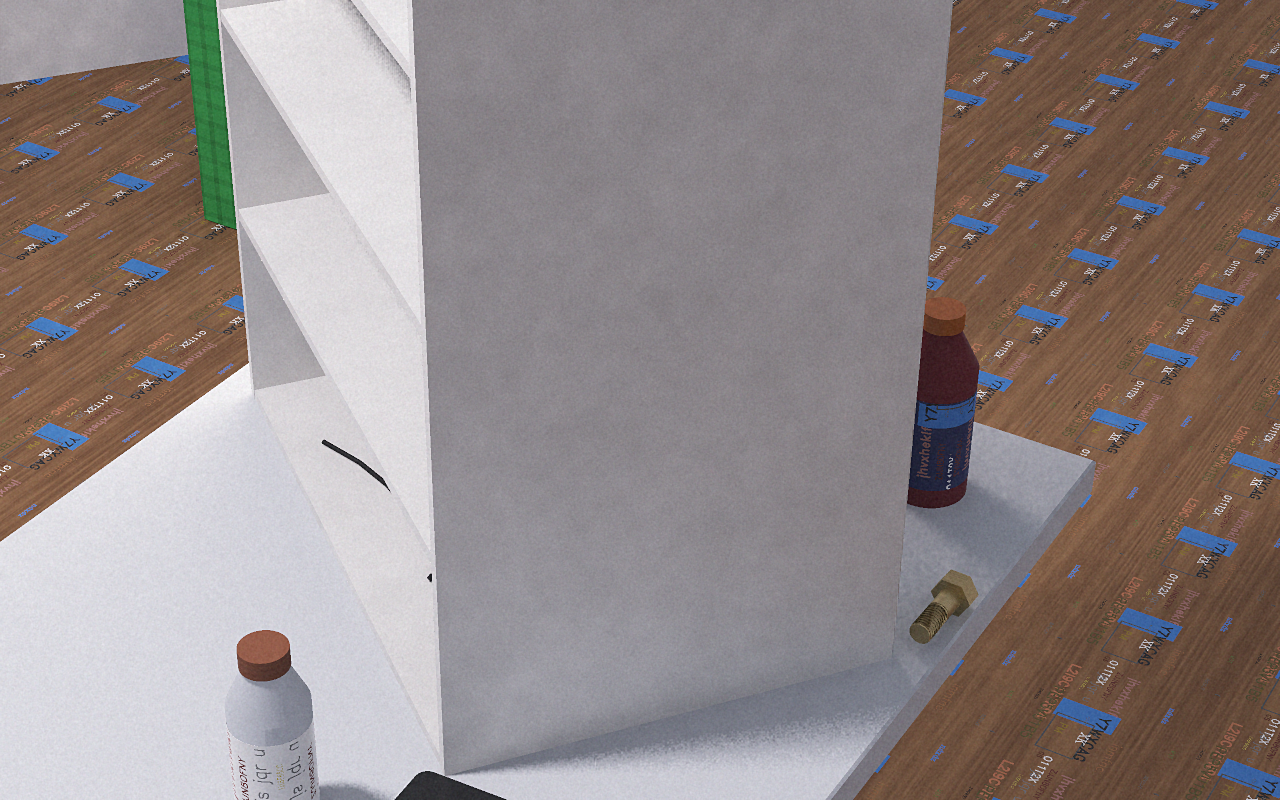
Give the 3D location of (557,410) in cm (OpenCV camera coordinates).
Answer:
(-4.6, 0.6, 135.2)

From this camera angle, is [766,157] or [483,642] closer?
[766,157]

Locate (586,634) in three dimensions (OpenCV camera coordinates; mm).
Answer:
(-32, 141, 1449)

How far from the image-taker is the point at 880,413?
4.752 ft

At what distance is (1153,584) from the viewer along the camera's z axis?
2.643 meters

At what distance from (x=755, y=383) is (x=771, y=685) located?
235mm

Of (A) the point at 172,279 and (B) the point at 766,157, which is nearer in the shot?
(B) the point at 766,157

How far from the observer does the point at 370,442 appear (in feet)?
4.842

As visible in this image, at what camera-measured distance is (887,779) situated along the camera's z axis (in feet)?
7.795

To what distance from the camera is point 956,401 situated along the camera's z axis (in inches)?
65.17

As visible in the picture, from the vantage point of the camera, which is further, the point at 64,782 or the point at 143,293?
the point at 143,293

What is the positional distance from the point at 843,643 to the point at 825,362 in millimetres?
221

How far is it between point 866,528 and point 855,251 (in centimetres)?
20.3

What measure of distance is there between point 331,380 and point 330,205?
224 millimetres

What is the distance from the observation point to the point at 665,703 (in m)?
1.506

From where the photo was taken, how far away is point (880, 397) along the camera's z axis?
1.442m

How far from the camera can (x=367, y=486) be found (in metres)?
1.701
